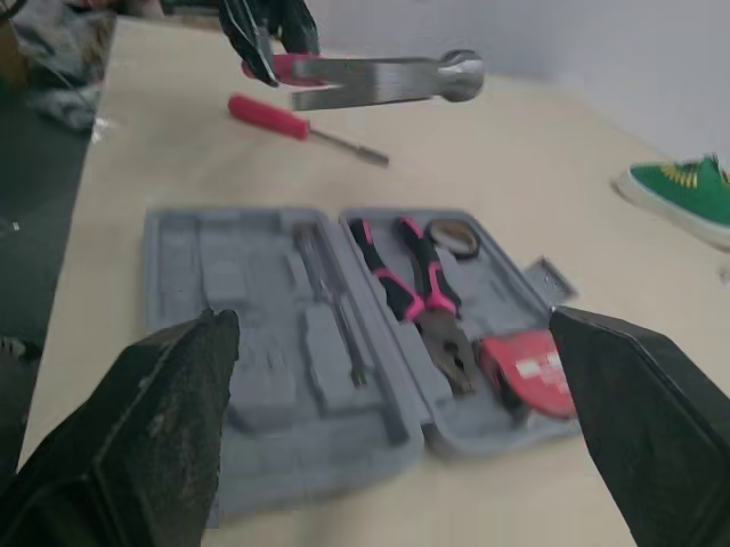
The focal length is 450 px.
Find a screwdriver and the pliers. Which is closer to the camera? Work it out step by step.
Screwdriver: at (244, 108), depth ≈ 44.6 cm
Pliers: at (431, 310), depth ≈ 27.8 cm
Comparison: 27.8 < 44.6
Closer to the camera: pliers
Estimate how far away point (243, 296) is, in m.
0.24
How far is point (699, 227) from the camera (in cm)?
49.7
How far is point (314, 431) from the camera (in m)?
0.20
